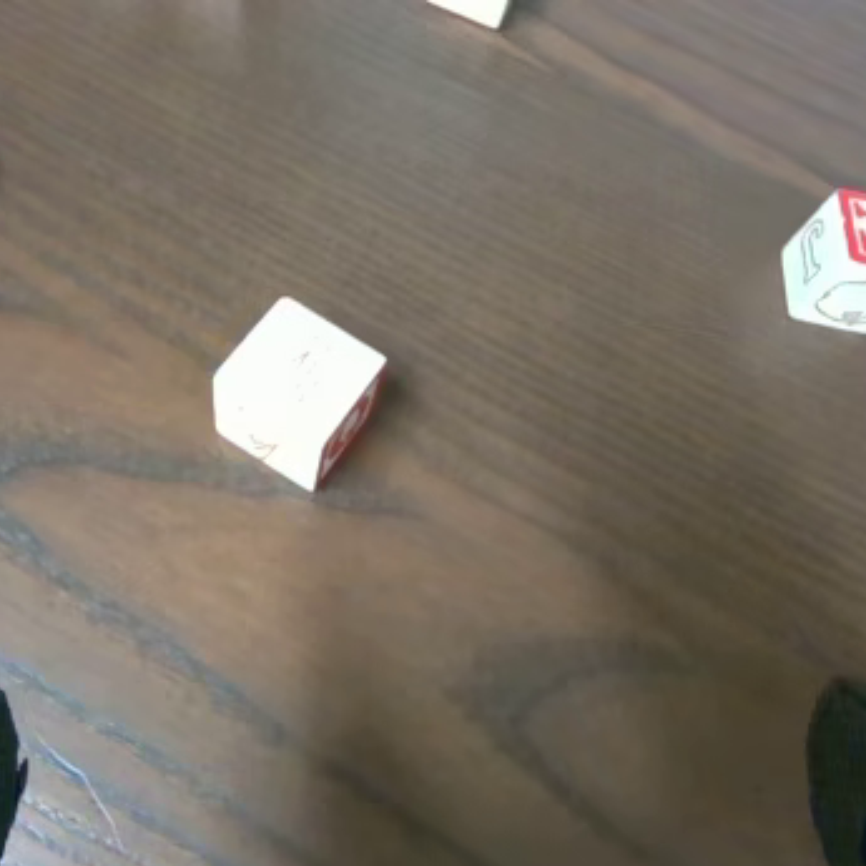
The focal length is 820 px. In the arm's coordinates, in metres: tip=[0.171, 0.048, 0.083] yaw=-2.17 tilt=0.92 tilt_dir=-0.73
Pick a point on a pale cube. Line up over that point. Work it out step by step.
Pale cube: pixel (862, 259)
Where the gripper would land: (327, 803)
Error right in the picture ≈ 0.148 m
Error up in the picture ≈ 0.147 m
Picture right, in the arm's axes = (cos(yaw), sin(yaw)) = (cos(-2.17), sin(-2.17)) = (-0.564, -0.826)
Picture up, in the arm's axes = (-sin(yaw), cos(yaw)) = (0.826, -0.564)
Move = error right * picture right + error up * picture up = 0.148 * (-0.564, -0.826) + 0.147 * (0.826, -0.564) = (0.038, -0.205) m
New position = tip + move = (0.171, 0.048) + (0.038, -0.205) = (0.209, -0.157) m
Length of the move = sqrt(0.038^2 + (-0.205)^2) = 0.208 m
Lined up already (within 0.02 m)? 0.208 >= 0.02, so no
